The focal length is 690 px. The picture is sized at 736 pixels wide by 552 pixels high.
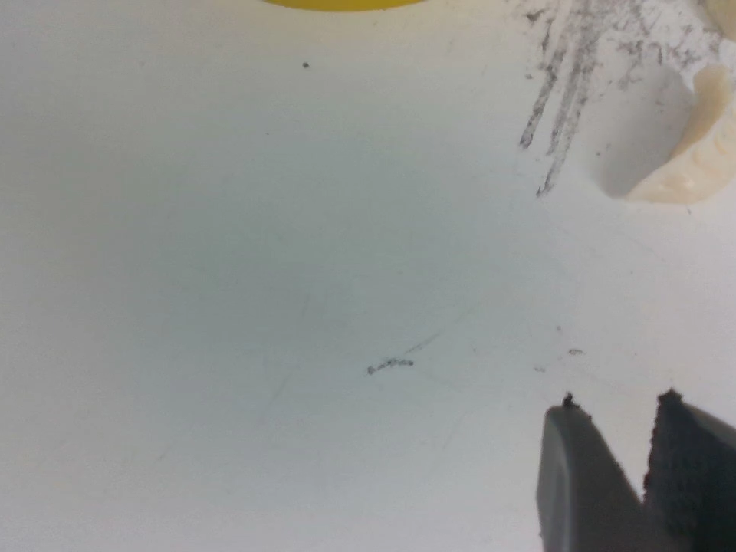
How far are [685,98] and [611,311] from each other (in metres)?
0.084

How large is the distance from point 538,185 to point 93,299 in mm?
165

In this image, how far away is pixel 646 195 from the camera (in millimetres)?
239

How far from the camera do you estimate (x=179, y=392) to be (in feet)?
0.771

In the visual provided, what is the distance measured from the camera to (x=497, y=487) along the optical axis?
21.2cm

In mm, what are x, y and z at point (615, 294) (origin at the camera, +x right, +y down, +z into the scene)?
(80, 6, 230)

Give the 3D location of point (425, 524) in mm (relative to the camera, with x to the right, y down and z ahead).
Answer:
(17, 75, 210)

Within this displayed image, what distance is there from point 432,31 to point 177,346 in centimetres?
15.7

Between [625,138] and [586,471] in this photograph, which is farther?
[625,138]

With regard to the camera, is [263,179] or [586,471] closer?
[586,471]

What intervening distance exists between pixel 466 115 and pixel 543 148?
3.1 cm

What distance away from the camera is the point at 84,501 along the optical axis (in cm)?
22.5

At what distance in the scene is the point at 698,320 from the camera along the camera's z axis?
8.84 inches

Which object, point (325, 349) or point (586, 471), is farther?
point (325, 349)

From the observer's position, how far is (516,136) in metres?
0.256

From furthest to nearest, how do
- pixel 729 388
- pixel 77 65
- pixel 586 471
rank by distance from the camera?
1. pixel 77 65
2. pixel 729 388
3. pixel 586 471

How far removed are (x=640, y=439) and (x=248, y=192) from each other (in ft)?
0.516

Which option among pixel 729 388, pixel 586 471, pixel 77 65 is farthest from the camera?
pixel 77 65

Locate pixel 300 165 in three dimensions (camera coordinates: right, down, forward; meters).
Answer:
(-0.026, -0.042, 0.262)

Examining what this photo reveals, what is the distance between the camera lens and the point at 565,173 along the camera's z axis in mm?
248

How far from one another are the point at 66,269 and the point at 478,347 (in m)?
0.155

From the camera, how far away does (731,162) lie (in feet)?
0.774

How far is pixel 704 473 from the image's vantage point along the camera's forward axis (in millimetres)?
106
